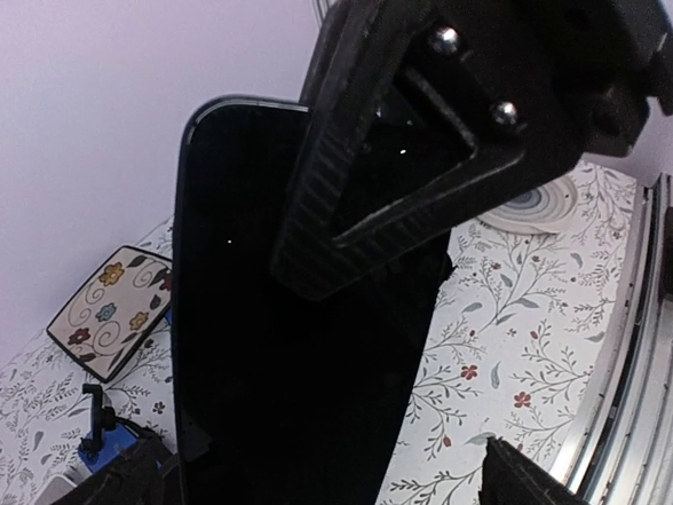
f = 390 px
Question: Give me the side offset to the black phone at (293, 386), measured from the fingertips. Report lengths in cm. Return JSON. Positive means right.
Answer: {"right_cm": -0.8}

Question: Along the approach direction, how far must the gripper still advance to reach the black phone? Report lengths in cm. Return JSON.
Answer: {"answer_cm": 1.8}

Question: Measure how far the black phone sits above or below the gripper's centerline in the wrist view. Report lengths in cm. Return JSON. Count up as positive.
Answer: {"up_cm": 1.3}

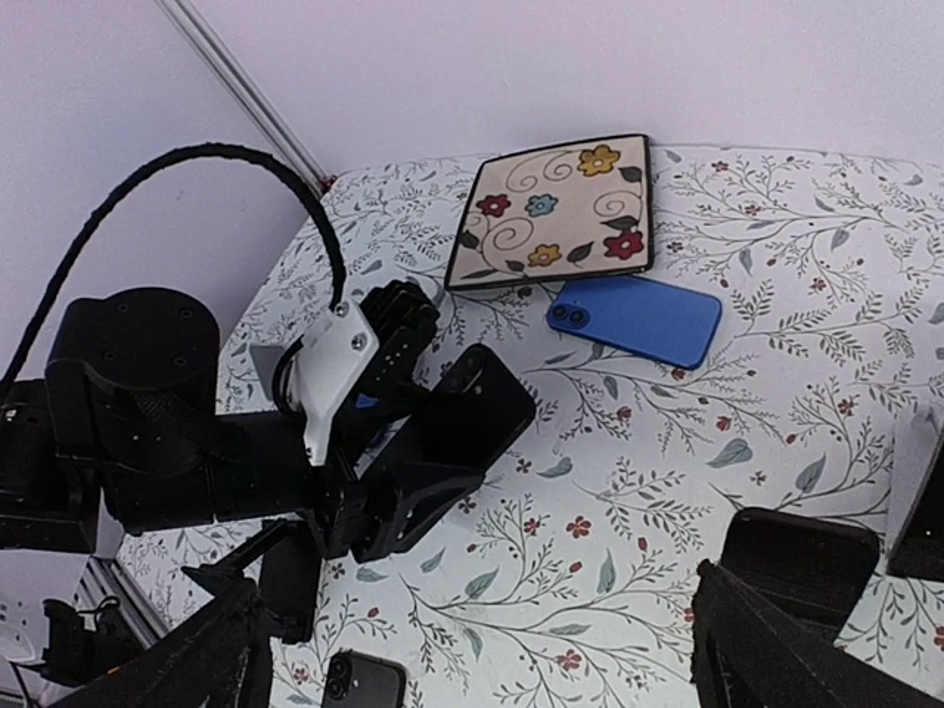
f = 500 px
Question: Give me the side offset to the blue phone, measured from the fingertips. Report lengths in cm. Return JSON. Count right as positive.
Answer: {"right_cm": 15.6}

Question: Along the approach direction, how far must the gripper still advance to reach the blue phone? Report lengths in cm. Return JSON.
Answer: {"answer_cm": 30.1}

